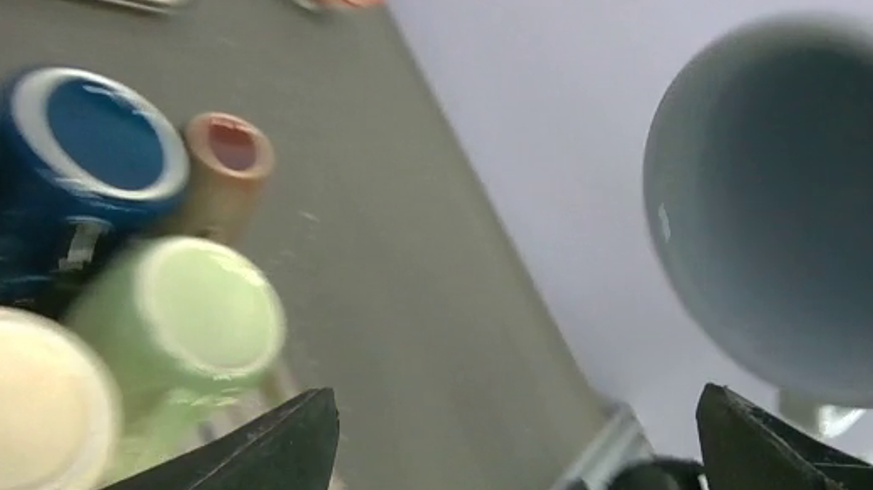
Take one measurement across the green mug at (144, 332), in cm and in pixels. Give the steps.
Real size ≈ 7.7 cm
Endpoints: (98, 278), (213, 411)
Size in the image = √((213 − 98)² + (411 − 278)²) = 176 px
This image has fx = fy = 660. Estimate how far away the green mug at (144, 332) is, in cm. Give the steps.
Depth = focal length × real size / size in the image = 660 × 7.7 / 176 = 28.9 cm
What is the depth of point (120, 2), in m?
0.46
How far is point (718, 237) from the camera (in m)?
0.17
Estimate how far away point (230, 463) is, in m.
0.10
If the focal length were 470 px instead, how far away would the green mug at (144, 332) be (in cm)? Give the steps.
Depth = focal length × real size / size in the image = 470 × 7.7 / 176 = 20.6 cm
